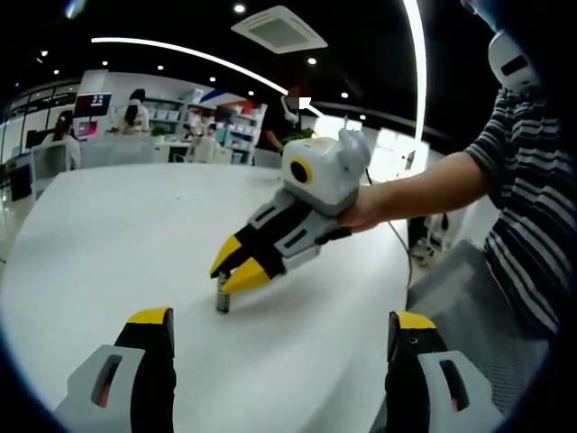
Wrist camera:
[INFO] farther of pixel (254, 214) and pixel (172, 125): pixel (172, 125)
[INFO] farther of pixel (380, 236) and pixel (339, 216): pixel (380, 236)
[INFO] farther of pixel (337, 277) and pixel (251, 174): pixel (251, 174)
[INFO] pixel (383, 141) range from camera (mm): 4299
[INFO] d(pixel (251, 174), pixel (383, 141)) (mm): 4704
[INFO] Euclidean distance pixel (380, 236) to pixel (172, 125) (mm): 5128
